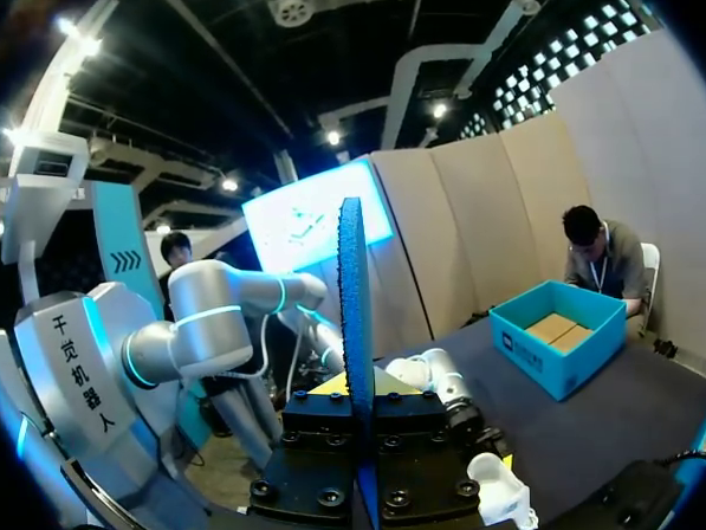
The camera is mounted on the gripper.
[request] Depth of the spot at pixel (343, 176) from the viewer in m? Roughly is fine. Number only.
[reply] 1.8
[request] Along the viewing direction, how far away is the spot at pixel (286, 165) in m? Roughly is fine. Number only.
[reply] 4.9
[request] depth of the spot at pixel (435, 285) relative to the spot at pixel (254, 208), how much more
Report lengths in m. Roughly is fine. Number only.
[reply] 0.3
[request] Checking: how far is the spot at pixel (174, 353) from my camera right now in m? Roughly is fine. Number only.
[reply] 0.3
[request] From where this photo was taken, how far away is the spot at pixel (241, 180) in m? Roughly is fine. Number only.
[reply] 5.1
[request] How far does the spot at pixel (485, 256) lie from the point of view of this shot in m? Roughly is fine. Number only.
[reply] 2.2
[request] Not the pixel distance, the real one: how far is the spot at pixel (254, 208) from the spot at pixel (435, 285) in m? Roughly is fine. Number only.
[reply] 1.6
